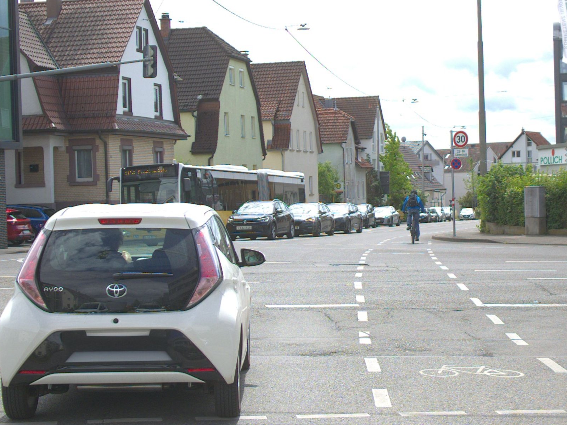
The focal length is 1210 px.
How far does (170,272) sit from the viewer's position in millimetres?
7840

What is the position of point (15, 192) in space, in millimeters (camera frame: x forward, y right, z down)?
(44278, -9768, -727)

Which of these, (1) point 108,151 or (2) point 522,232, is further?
(1) point 108,151

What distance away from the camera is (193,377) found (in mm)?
7621

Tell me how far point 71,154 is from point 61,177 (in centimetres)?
179

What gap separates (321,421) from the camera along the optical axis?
27.8 feet

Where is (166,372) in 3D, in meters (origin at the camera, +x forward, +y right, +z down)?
(7.59, -0.73, 0.99)

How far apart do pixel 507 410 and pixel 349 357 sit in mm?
3286

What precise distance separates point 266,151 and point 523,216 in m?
33.1

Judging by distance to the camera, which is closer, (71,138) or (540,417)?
(540,417)

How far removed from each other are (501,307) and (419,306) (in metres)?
1.12

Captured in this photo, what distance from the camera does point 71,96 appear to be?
52745 millimetres

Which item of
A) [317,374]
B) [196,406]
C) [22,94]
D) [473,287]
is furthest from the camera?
[22,94]

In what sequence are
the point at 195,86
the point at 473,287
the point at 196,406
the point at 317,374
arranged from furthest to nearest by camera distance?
the point at 195,86
the point at 473,287
the point at 317,374
the point at 196,406

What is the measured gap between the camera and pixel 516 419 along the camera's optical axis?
27.7 feet

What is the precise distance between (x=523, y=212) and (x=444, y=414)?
33224 mm

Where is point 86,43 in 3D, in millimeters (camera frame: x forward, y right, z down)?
(54282, -8774, -7528)

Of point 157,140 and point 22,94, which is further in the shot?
point 157,140

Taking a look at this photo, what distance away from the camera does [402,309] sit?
16159 mm

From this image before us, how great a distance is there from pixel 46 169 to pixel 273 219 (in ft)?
43.9

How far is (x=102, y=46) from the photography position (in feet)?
176

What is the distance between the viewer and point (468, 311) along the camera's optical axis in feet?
52.9

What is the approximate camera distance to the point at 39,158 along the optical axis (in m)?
53.3
